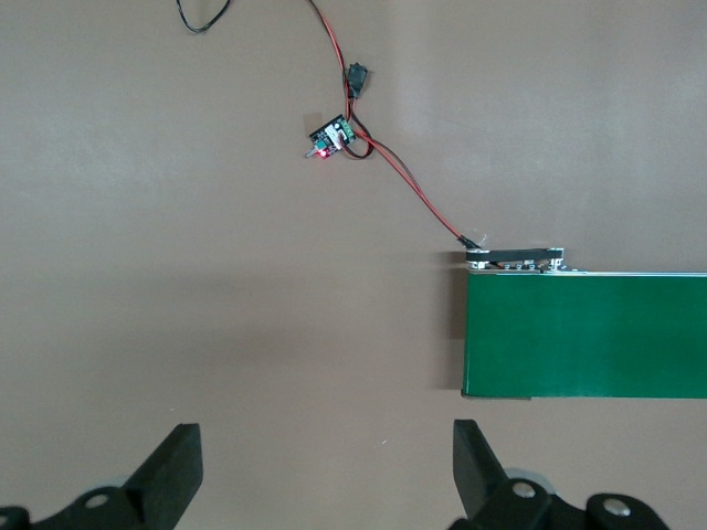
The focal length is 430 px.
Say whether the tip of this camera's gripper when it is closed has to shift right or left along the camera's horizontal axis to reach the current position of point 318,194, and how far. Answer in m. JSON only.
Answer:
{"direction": "left", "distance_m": 0.039}

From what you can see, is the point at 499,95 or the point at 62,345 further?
the point at 62,345

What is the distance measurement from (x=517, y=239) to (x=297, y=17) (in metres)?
0.389

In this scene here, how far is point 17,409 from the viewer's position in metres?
0.613

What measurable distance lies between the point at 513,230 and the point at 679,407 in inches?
13.25

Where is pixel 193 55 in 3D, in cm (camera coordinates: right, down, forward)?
(-20.4, -26.8, 53.0)

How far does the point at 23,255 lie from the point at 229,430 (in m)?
0.369

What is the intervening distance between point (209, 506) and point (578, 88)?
2.485 feet

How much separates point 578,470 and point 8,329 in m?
0.823

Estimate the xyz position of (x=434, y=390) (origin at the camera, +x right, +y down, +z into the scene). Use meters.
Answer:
(0.106, 0.165, 0.585)

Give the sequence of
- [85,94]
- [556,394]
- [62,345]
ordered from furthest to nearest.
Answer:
[62,345] > [85,94] > [556,394]

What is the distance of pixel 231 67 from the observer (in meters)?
0.531

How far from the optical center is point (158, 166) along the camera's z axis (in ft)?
1.814

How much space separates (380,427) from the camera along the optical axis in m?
0.596

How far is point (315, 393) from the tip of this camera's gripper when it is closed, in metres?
0.444

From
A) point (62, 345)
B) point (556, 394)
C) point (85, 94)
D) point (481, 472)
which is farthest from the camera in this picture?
point (62, 345)

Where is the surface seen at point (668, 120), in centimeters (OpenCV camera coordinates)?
(38.2, -18.2, 51.9)

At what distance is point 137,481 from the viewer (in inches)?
4.52

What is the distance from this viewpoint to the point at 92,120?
54.7 cm

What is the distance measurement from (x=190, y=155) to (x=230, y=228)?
10.5 centimetres

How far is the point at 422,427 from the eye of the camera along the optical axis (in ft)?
1.947

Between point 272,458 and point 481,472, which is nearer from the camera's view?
point 481,472

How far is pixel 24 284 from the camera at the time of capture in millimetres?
584

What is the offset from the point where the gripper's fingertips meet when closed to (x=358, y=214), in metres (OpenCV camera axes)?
(0.012, -0.133, 0.388)

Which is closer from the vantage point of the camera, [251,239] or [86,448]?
[251,239]

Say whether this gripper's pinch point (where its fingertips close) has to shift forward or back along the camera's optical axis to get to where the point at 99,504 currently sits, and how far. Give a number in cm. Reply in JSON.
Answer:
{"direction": "back", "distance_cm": 6.3}

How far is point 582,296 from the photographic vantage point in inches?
19.17
